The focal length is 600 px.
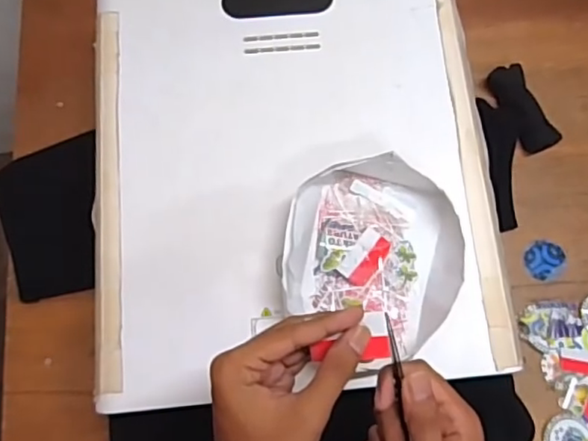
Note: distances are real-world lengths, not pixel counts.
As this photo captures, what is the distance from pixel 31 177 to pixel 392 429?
1.907ft

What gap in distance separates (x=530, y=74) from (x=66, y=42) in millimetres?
661

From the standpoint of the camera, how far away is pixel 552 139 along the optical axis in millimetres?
778

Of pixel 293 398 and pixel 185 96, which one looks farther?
pixel 185 96

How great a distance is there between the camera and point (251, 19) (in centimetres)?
66.2

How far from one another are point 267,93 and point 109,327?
290 millimetres

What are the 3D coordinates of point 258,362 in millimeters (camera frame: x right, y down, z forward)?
(-22, 89, 374)

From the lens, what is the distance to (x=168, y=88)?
2.104 ft

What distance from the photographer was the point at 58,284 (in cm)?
76.4

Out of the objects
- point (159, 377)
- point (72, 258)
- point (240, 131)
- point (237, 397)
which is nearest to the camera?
point (237, 397)

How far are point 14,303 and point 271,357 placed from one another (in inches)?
19.16

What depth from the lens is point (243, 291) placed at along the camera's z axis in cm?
58.3

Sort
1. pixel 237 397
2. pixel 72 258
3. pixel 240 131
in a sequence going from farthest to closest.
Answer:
pixel 72 258, pixel 240 131, pixel 237 397

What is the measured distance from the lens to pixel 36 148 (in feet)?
2.602

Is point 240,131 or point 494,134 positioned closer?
point 240,131

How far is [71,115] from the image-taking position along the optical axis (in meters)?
0.827

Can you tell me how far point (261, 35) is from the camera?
656 mm

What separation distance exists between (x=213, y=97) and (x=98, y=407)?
32.9 centimetres

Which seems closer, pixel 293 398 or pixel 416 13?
pixel 293 398

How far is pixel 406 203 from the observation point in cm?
58.9

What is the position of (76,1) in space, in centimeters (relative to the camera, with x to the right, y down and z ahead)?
(-31.6, -31.9, 87.4)

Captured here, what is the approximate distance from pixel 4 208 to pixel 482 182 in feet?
1.912

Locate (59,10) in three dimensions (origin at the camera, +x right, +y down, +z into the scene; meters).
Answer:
(-0.338, -0.304, 0.868)
